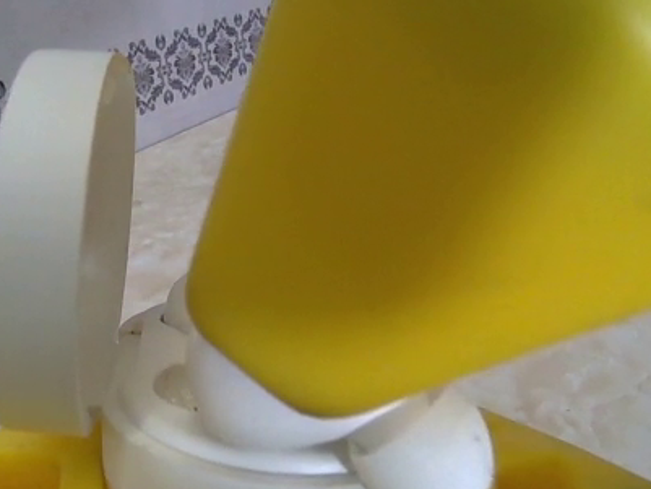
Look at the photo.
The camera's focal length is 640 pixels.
- Estimate depth: the earbud at (245,402). Use centimeters. Digits only.
= 5.6
- Is the spot at (189,20) farther from the camera than the spot at (517,382), or is it the other way around?
= spot at (189,20)
- Can you tell if the spot at (617,447) is more than 20 cm away from the camera?
= yes
